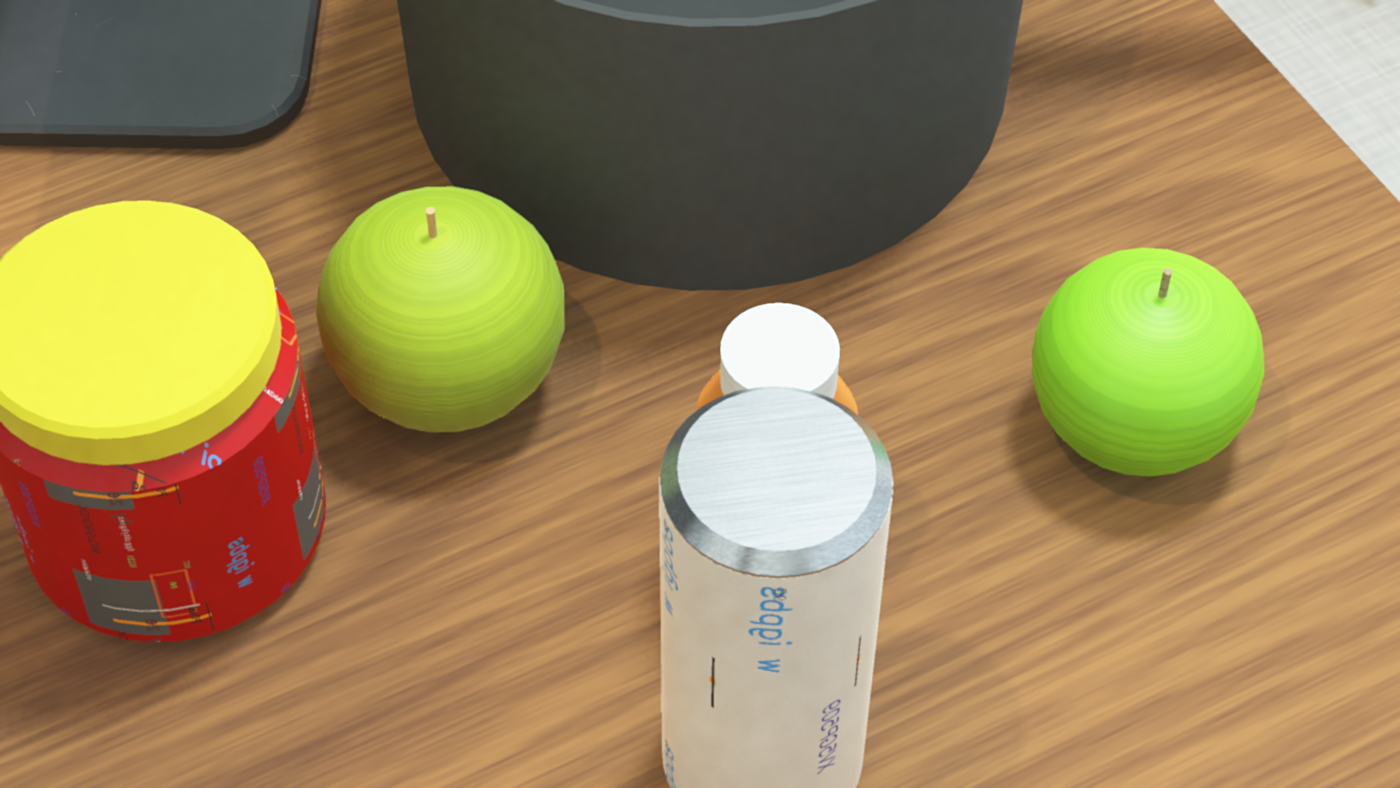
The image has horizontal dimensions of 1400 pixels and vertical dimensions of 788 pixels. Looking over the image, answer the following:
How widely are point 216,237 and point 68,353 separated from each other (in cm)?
5.1

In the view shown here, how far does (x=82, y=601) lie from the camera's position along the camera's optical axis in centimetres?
71.3

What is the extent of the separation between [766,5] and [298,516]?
0.850ft

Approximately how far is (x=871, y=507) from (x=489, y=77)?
22.7cm

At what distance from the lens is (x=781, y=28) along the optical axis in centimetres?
71.5

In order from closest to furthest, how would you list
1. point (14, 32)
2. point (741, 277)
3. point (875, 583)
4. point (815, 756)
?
point (875, 583) < point (815, 756) < point (741, 277) < point (14, 32)

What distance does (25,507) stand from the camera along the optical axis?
0.689 m

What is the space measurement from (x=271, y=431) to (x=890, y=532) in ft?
0.593

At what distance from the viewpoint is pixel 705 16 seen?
871mm

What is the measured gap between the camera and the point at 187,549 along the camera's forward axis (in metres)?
0.690

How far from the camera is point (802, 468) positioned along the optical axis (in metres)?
0.601

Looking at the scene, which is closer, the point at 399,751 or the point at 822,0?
the point at 399,751

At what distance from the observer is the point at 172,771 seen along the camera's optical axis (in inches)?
27.73

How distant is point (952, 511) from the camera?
2.483 feet

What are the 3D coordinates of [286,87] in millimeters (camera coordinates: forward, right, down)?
(842, -131, -97)

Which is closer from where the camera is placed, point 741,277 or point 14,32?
point 741,277

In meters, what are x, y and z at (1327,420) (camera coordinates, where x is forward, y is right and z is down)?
(0.777, 0.184, 0.008)
